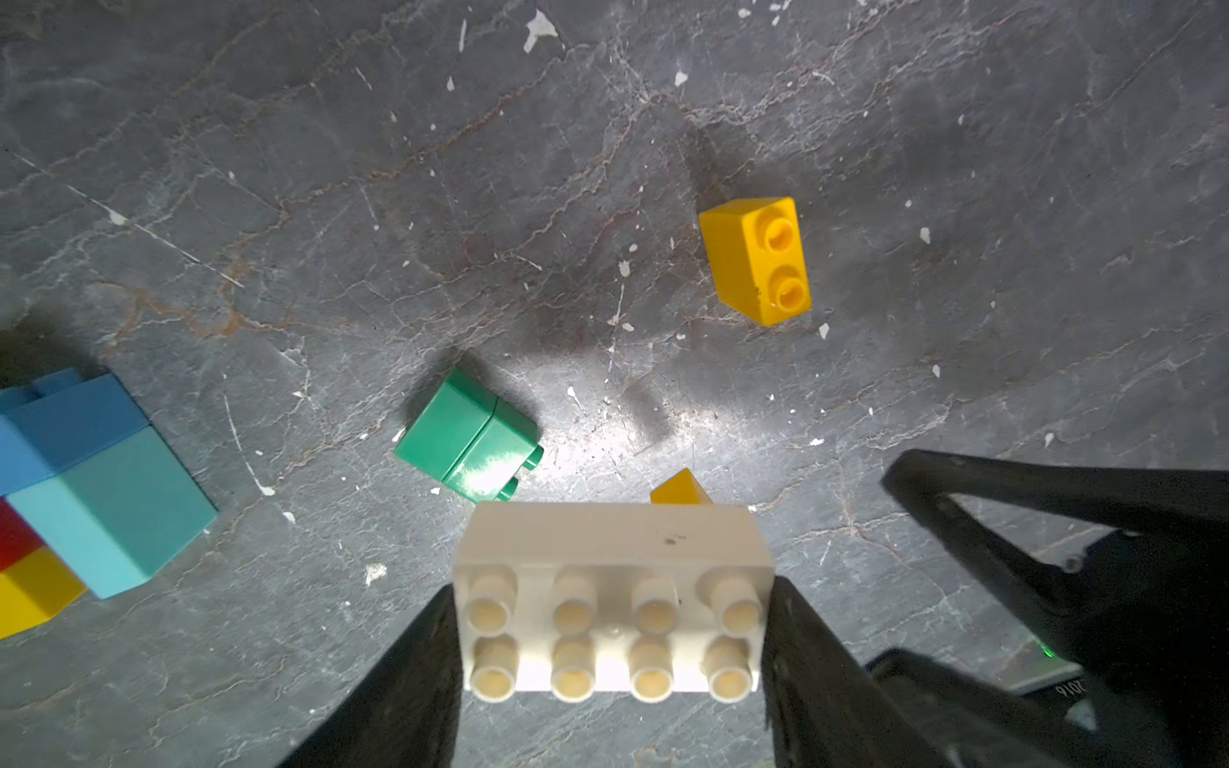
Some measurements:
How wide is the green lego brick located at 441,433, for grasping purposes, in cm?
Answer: 1.9 centimeters
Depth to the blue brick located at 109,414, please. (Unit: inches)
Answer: 5.4 inches
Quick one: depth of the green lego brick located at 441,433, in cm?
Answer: 14.7 centimeters
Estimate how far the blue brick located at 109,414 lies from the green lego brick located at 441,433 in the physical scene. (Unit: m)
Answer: 0.102 meters
